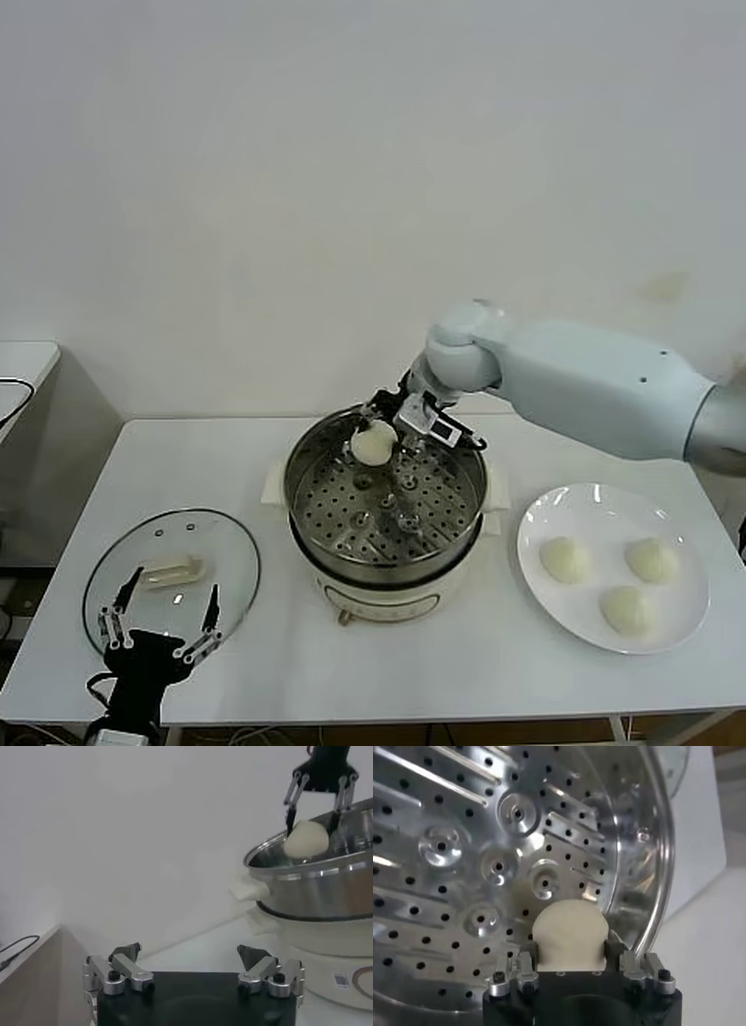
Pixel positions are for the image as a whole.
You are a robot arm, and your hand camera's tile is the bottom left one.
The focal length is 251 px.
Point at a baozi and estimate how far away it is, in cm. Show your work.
Pixel: (306, 838)
Edges: (306, 819), (306, 858)
Size in the image = 858 - 819 = 39 px
Real size ≈ 6.2 cm
Distance from the camera = focal length · real size / size in the image = 251 · 6.2 / 39 = 39.9 cm
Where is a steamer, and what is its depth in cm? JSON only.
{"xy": [347, 883], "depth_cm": 27.5}
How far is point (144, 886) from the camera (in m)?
0.708
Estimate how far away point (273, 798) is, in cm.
66.5
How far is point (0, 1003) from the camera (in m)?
0.788
